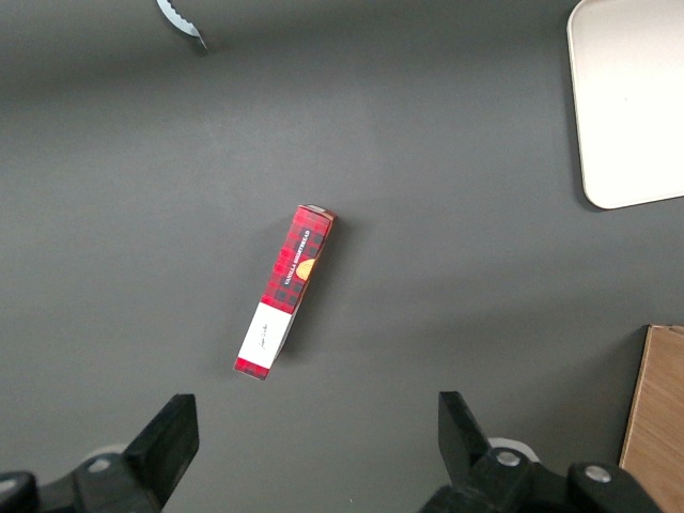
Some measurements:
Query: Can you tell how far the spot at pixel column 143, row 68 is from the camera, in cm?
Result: 52.1 cm.
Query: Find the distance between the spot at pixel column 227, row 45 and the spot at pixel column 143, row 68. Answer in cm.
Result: 11.1 cm.
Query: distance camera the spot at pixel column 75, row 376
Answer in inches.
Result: 23.3 in.
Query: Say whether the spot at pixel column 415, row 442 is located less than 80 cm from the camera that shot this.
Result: Yes.
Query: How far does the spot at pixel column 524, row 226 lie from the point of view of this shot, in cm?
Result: 54.2 cm.
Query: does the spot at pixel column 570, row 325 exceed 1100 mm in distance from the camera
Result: No.
